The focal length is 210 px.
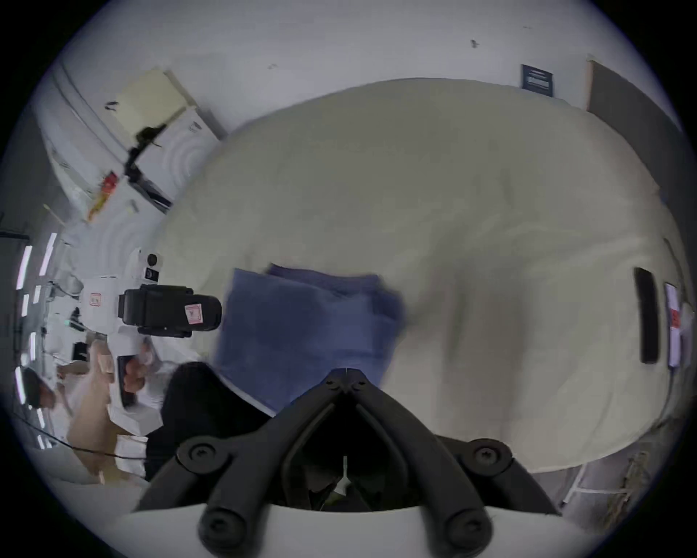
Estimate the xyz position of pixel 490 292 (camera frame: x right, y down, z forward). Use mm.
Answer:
(157, 15, 192)

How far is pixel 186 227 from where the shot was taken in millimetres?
582

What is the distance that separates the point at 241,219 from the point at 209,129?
1.209 meters

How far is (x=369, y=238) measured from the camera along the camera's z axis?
278mm

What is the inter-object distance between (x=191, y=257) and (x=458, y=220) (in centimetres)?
62.3

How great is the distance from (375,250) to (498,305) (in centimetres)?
16.5

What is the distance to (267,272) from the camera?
0.322 meters

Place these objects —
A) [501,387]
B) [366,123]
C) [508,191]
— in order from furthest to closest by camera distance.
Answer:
[366,123] → [508,191] → [501,387]

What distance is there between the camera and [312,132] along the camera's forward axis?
20.70 inches

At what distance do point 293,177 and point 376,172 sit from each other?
0.198 meters

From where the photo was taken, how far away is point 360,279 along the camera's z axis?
25.6 cm

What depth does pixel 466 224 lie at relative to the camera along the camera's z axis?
235 mm

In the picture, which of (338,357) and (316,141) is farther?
(316,141)

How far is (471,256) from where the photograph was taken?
0.711 ft

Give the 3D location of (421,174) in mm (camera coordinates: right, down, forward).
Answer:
(118, -171, 295)

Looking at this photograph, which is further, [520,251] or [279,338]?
[279,338]

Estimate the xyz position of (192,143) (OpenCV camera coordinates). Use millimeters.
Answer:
(-970, -849, 854)

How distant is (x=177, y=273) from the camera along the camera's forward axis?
46.9 centimetres

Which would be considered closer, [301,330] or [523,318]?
[523,318]

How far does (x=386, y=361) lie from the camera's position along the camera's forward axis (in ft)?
0.683

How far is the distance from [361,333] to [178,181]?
4.377 feet

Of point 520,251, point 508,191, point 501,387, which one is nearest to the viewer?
point 501,387

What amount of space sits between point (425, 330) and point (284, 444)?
0.622ft
